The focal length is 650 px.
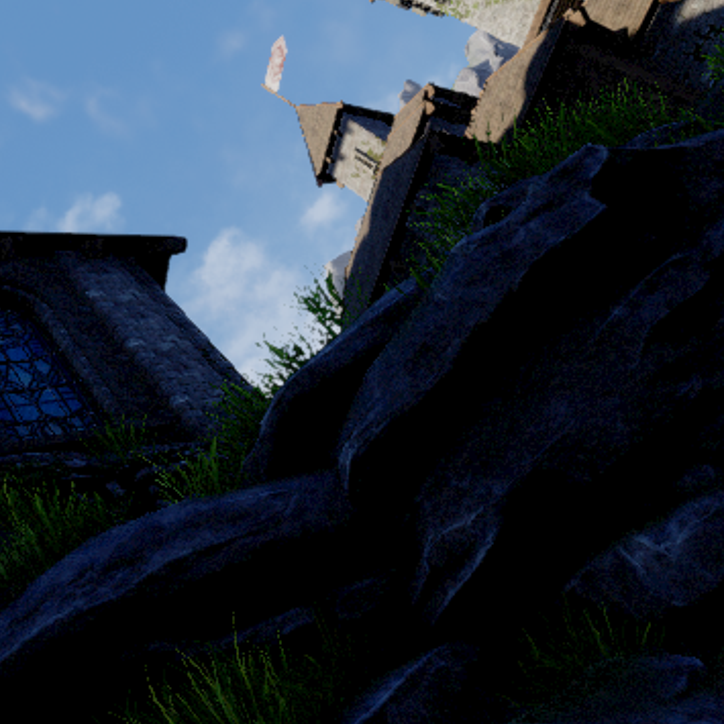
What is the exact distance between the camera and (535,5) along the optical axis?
4463 centimetres

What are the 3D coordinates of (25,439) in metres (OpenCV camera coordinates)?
(-4.03, 0.99, 8.02)

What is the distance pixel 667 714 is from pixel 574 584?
2.05 meters

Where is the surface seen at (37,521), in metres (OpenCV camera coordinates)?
(-2.63, 1.33, 5.32)

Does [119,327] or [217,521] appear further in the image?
[119,327]

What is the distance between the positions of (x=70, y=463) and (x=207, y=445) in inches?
73.1

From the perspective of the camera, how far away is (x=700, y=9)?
54.0ft

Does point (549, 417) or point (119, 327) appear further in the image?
point (119, 327)

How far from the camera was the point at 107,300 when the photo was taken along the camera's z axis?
11.2 meters

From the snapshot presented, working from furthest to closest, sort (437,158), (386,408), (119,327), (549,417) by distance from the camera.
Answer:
1. (437,158)
2. (119,327)
3. (386,408)
4. (549,417)

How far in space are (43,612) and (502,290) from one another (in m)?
3.75

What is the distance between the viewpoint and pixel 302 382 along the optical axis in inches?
213

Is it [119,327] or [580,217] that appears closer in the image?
[580,217]

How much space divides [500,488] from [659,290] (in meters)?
1.70

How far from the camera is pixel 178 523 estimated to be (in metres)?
4.63

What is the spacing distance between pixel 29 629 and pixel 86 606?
38 cm

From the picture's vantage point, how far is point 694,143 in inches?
199

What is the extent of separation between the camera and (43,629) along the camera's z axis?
4247mm

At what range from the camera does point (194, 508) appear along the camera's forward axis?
15.6 ft

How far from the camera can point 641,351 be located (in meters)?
4.17

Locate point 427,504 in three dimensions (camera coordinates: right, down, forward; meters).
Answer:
(0.47, 1.03, 4.50)

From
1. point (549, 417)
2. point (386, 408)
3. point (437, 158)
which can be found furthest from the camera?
point (437, 158)

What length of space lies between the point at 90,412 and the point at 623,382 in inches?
296
